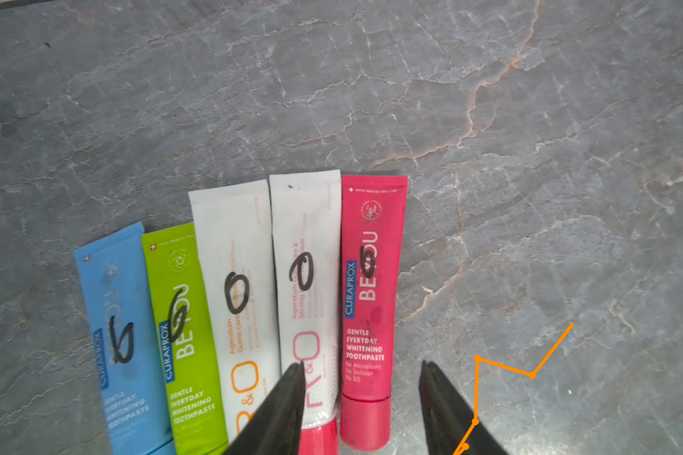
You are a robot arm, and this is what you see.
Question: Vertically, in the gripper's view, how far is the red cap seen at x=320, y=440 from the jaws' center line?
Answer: down: 65 mm

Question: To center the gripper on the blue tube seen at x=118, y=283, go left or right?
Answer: left

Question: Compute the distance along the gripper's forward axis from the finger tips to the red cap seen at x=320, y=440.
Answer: 10 mm

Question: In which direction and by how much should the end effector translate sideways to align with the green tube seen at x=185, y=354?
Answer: left: 102 mm

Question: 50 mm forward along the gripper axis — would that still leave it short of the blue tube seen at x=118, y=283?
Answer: yes

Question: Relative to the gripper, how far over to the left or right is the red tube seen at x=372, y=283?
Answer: right: 6 mm

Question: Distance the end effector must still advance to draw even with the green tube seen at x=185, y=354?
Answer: 38 mm

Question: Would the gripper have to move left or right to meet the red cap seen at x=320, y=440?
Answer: left

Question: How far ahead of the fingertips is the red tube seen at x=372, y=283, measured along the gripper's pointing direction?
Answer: 62 mm

